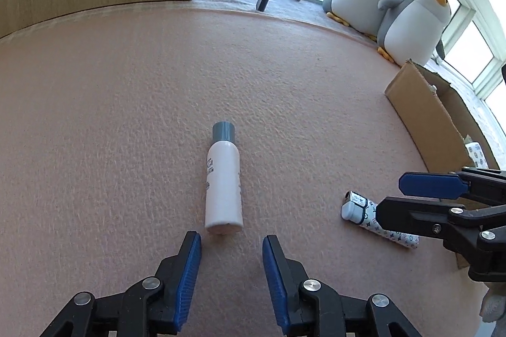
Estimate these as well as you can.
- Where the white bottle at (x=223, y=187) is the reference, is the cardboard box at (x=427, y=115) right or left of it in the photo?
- right
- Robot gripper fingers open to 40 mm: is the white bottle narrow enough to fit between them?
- yes
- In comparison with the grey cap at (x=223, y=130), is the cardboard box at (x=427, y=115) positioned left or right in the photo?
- right
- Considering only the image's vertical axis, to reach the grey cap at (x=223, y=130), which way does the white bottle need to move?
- up
